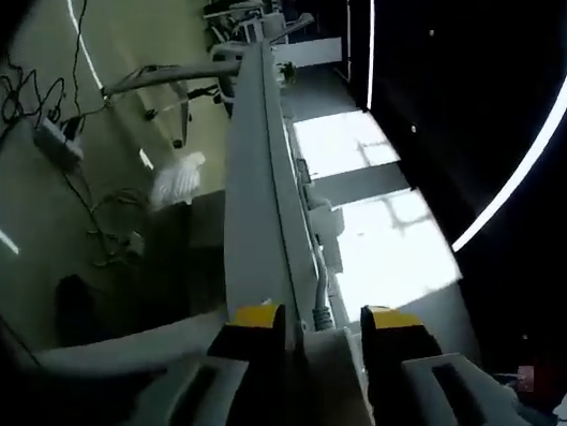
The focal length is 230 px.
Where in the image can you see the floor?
(122, 35)

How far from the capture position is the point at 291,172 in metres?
0.267

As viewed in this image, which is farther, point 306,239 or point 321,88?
point 321,88

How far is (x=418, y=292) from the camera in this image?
2609 mm

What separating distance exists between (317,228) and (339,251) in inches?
8.66

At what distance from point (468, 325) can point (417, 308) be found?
93.7 cm

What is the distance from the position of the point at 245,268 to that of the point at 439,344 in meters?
3.348

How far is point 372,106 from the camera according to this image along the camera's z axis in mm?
4401

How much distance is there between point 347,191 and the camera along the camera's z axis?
364.6 cm

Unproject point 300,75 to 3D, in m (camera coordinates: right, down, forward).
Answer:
(0.397, -4.283, 6.125)

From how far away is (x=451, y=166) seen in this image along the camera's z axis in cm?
246.1

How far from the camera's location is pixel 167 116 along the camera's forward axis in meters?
1.234

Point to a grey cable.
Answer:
[322, 304]

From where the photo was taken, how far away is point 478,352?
183.2 centimetres

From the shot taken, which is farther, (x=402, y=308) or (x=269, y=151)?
(x=402, y=308)

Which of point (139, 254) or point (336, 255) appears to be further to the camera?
point (336, 255)

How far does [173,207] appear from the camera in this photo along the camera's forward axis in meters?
1.184

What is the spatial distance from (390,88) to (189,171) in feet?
12.942

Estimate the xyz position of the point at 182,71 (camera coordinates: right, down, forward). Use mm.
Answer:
(-352, -447, 578)

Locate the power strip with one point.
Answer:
[58,142]
